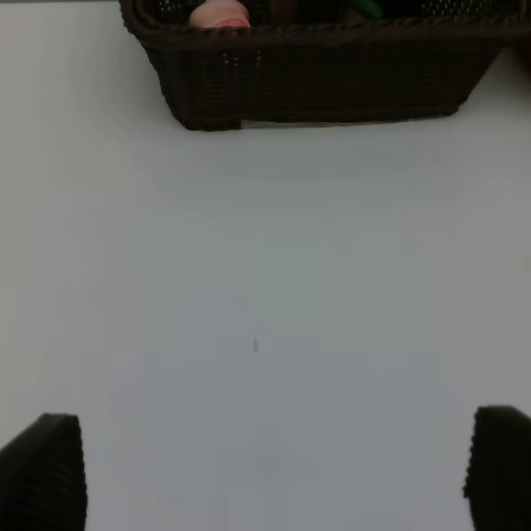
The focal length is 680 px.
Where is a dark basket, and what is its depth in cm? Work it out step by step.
Location: (330, 73)
Edge pixels: (151, 63), (492, 63)
Size in pixels = 492 - 151 = 341 px
True size ≈ 25.6 cm
Depth = focal length * true size / size in pixels = 680 * 25.6 / 341 = 51.0 cm
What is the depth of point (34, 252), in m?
0.476
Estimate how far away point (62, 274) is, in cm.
46.6
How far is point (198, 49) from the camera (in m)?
0.471
